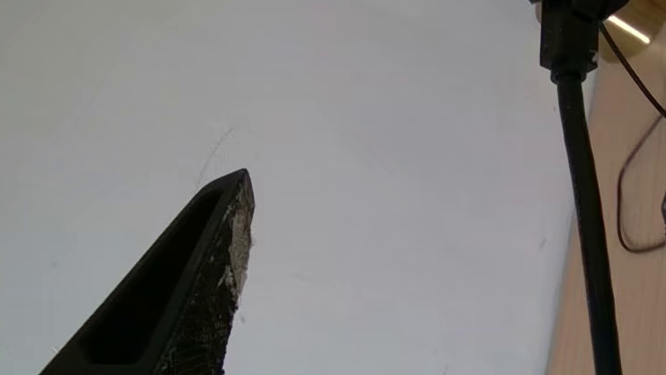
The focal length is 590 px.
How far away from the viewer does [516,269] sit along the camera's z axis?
0.590 metres

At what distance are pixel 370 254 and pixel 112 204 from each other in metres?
0.225

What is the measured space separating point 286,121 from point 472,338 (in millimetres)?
277

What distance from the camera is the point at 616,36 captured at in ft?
2.043

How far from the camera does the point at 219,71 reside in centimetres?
57.0

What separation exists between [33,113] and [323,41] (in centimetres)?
26.6

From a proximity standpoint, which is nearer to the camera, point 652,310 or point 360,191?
point 652,310

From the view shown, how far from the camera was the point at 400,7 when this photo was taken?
2.111 ft

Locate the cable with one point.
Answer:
[597, 273]

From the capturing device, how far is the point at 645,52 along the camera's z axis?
610 millimetres

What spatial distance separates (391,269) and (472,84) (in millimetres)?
233

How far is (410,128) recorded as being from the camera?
1.978ft

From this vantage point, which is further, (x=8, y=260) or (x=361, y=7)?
(x=361, y=7)

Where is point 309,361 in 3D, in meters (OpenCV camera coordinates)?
(-0.020, 0.151, 0.511)

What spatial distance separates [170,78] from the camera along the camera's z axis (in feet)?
1.828

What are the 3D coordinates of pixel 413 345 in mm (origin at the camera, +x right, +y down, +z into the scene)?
(76, 148, 539)

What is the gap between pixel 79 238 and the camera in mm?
500

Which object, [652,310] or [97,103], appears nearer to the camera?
[652,310]
